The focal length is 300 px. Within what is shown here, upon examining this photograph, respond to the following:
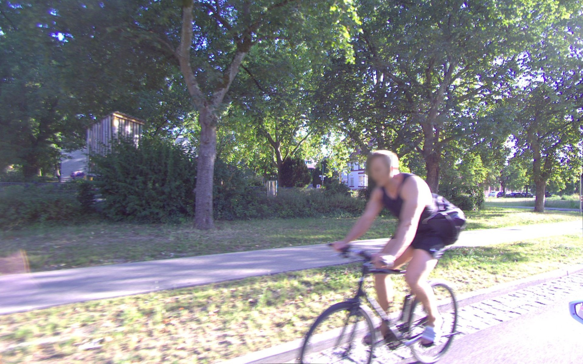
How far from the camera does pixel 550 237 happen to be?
8647 millimetres

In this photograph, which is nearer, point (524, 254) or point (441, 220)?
point (441, 220)

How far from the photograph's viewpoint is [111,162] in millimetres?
8381

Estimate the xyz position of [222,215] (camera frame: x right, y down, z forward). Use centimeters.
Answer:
(-230, 96, 964)

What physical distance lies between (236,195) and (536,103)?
18.1 metres

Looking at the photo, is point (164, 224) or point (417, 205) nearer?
point (417, 205)

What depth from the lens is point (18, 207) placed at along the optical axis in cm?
734

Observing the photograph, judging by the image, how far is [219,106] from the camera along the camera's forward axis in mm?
7343

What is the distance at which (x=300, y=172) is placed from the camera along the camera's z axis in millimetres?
32815

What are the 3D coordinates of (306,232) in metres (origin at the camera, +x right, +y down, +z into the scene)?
(0.33, 1.25, 8.01)

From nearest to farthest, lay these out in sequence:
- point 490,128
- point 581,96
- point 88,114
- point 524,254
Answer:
point 524,254 < point 88,114 < point 490,128 < point 581,96

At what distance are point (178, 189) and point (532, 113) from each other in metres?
17.6

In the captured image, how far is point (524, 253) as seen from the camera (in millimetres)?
6893

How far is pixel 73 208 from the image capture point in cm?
854

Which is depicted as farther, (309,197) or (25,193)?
(309,197)

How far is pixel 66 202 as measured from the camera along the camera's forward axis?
312 inches

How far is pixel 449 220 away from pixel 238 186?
794cm

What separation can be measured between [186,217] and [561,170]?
64.9 feet

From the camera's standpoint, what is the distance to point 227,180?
10.4 meters

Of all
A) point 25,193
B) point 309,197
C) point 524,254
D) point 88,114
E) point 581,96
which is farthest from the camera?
point 581,96

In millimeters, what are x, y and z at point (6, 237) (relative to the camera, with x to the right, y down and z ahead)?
(-5811, 1042, 6055)

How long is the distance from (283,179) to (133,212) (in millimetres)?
25042

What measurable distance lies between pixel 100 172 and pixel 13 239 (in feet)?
9.17
